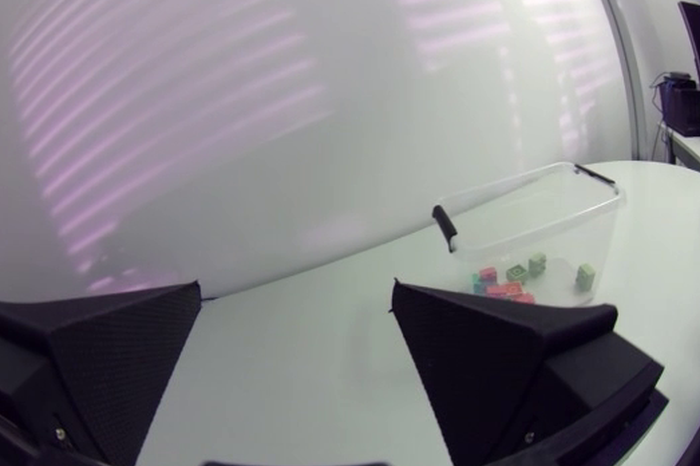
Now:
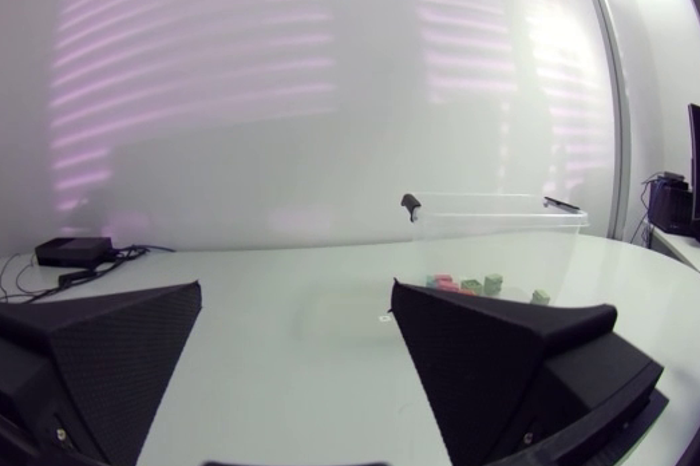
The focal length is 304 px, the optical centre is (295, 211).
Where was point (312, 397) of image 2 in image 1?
[389, 440]
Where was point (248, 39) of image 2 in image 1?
[216, 64]
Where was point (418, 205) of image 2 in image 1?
[453, 231]
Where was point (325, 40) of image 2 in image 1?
[298, 39]
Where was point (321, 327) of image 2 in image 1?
[382, 359]
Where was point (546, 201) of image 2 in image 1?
[577, 169]
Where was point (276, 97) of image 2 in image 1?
[266, 117]
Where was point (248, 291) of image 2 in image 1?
[301, 331]
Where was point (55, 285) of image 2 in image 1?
hidden
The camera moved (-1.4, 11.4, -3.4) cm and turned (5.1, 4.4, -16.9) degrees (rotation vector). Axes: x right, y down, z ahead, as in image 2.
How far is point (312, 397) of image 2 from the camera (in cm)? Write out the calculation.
Match in image 1: (389, 440)
Lens distortion: too large to triangulate
Depth ~ 28.9 cm
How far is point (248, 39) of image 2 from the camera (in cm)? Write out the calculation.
Match in image 1: (216, 64)
Lens distortion: too large to triangulate
Depth ~ 70.6 cm
